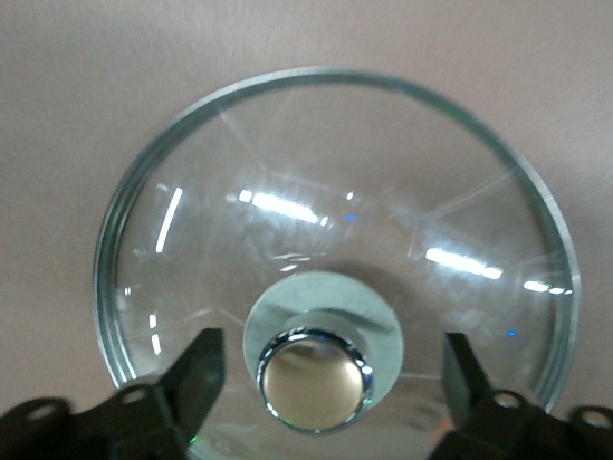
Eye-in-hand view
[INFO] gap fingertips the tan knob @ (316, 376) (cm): 1
